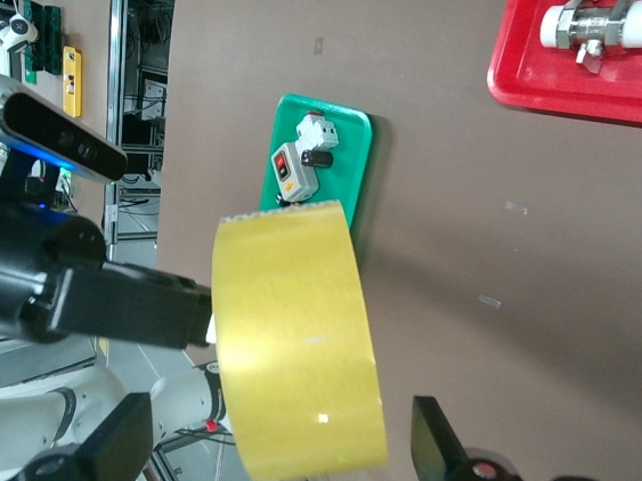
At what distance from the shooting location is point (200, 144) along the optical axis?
3.943ft

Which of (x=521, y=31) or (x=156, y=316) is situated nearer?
(x=156, y=316)

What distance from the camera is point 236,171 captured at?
1.062 meters

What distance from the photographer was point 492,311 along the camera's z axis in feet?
1.921

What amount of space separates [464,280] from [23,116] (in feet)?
1.758

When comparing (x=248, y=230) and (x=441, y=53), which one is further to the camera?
(x=441, y=53)

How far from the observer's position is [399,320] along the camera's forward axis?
0.706 meters

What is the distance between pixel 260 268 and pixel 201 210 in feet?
3.642

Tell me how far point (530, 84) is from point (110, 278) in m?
0.507

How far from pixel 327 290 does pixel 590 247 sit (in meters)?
0.452

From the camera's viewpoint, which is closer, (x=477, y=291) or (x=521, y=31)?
(x=521, y=31)

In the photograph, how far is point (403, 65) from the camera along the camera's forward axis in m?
0.671

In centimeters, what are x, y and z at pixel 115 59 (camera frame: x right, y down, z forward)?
(-85.6, -75.3, 182.0)

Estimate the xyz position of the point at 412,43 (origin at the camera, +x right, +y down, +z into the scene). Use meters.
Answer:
(0.135, -0.292, 0.656)

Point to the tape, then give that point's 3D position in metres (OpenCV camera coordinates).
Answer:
(295, 334), at (-0.008, 0.031, 0.147)

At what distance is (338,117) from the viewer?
768mm

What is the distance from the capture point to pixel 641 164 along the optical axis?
452 mm

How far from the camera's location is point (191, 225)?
1.272 meters
